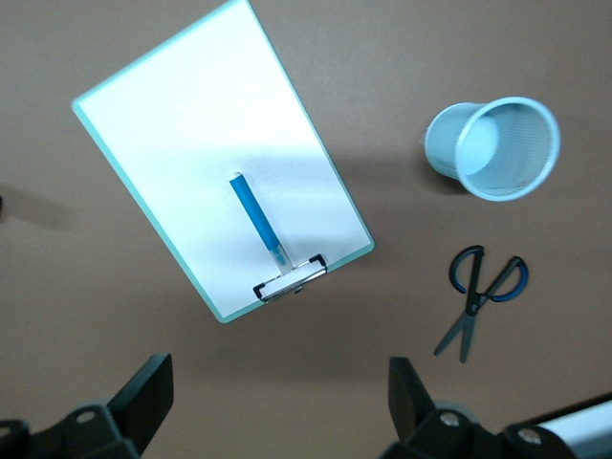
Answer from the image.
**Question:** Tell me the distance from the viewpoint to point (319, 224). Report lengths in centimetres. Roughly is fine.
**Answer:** 44 centimetres

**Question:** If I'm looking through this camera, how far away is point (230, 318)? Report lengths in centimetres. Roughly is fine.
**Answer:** 48 centimetres

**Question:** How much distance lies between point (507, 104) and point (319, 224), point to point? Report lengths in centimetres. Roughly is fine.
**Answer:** 23 centimetres

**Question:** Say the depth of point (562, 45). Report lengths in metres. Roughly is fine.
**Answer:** 0.39 metres

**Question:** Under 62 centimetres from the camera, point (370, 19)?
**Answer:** yes

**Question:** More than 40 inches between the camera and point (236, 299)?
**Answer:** no

